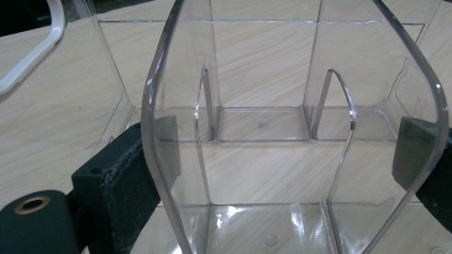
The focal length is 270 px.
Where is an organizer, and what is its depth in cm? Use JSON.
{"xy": [238, 122], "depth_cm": 24.0}
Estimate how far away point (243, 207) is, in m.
0.182
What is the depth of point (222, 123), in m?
0.238
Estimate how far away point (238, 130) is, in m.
0.233
